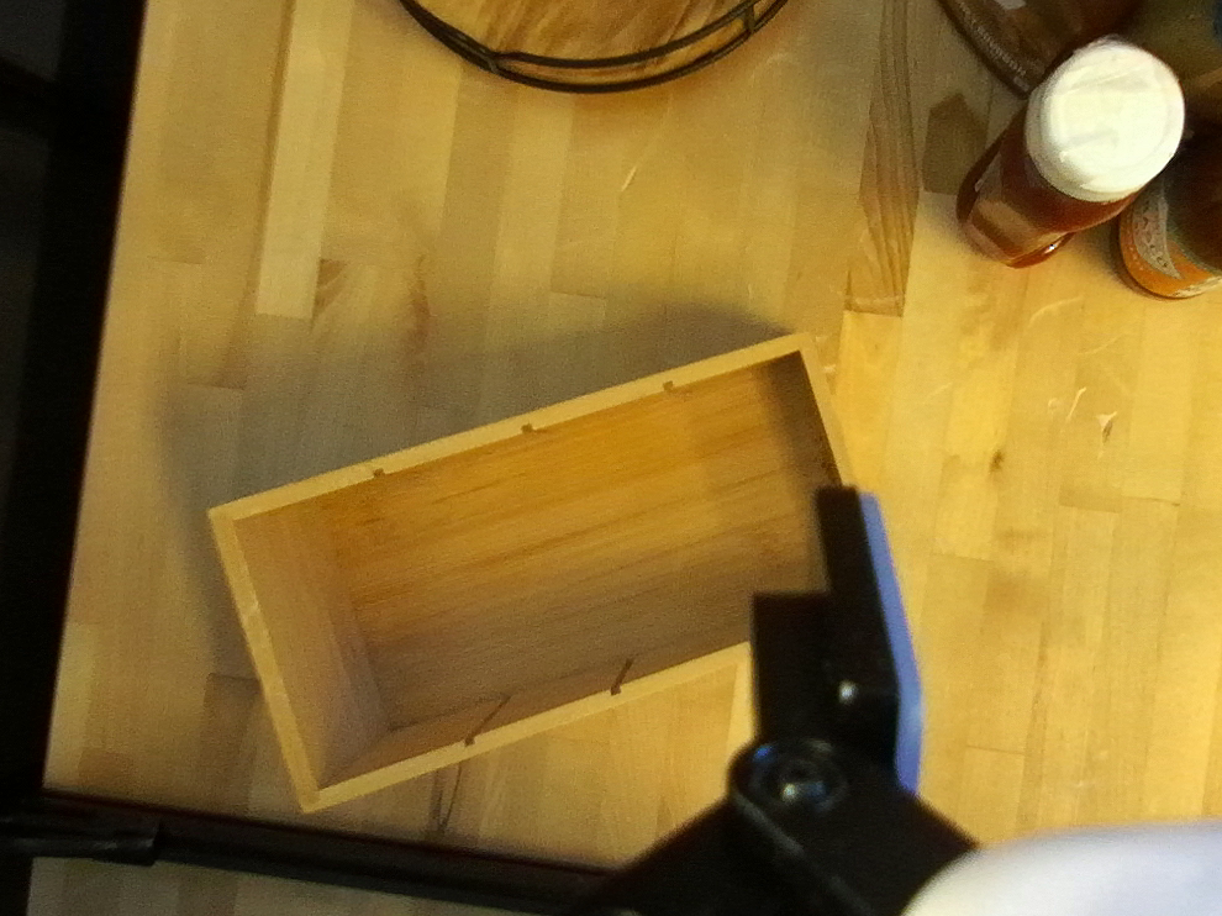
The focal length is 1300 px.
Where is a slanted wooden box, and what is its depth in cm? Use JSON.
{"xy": [506, 577], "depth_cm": 61.4}
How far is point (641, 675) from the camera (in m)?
0.549
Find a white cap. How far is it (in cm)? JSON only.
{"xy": [1106, 104], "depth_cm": 46.5}
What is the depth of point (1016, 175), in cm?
49.9
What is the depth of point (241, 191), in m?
0.627
